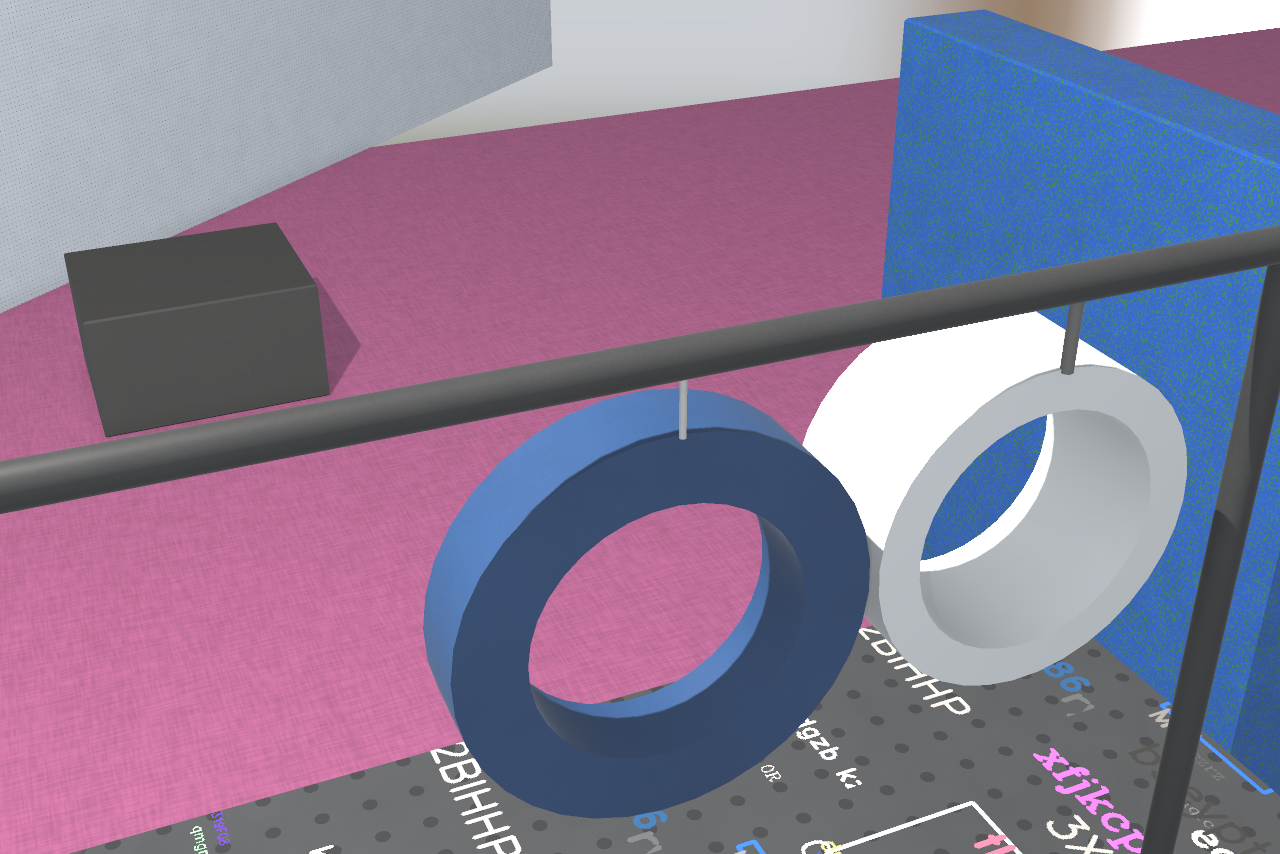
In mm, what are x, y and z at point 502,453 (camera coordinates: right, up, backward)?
(-263, -51, -2843)

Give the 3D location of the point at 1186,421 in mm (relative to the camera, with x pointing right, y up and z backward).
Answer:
(659, 7, -1791)

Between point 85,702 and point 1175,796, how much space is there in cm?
199.6

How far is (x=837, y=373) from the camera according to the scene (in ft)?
10.30

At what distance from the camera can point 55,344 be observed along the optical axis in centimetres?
327.1

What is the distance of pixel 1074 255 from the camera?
192.2 centimetres

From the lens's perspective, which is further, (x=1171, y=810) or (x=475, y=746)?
(x=1171, y=810)

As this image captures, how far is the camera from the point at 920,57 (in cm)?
215.0

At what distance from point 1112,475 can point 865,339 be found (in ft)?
0.41

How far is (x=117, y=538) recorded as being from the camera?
101.70 inches

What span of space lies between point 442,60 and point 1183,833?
4.36 metres

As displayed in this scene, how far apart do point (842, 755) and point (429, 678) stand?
5.346 feet

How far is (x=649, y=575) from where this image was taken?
2.48 meters

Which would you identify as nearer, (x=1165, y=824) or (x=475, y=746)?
(x=475, y=746)

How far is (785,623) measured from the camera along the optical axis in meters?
0.40

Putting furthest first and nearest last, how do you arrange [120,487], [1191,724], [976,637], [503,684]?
1. [1191,724]
2. [976,637]
3. [503,684]
4. [120,487]

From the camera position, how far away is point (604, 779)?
1.269 ft

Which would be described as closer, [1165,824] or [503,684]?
[503,684]

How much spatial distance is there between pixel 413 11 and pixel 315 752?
2.98m

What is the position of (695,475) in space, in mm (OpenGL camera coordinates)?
(13, -12, -354)

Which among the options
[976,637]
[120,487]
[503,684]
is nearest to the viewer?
[120,487]

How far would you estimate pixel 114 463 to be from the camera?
290mm

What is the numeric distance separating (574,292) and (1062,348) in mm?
3145
